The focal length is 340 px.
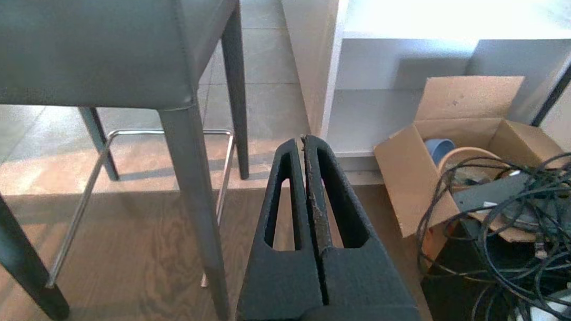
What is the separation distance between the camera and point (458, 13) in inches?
29.42

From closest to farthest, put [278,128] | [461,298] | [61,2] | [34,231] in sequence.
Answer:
[61,2] → [461,298] → [34,231] → [278,128]

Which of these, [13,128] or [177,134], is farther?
[13,128]

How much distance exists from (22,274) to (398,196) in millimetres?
730

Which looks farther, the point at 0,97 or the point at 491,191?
the point at 491,191

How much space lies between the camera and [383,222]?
2.930ft

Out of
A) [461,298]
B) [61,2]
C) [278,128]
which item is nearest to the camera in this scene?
[61,2]

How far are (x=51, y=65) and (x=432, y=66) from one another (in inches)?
41.97

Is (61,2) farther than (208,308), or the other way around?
(208,308)

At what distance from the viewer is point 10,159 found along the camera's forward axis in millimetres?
1011

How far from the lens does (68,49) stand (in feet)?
1.025

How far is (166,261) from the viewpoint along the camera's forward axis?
2.580ft

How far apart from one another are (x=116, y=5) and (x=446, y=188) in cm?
61.6

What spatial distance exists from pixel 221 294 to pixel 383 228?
0.466 metres

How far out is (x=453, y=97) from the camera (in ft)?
2.613

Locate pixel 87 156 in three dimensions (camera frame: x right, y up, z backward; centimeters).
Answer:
(-61.8, 1.3, -103.7)

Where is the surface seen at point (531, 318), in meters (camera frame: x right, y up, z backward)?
(0.322, -0.207, -0.440)

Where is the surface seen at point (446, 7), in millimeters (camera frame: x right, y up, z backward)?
(370, 351, -777)

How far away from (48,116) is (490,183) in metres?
1.361

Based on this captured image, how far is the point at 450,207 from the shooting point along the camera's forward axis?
0.633 meters

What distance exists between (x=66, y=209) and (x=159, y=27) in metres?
0.797

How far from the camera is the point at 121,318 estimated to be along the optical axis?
69.2cm

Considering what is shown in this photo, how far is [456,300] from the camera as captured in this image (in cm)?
61.9
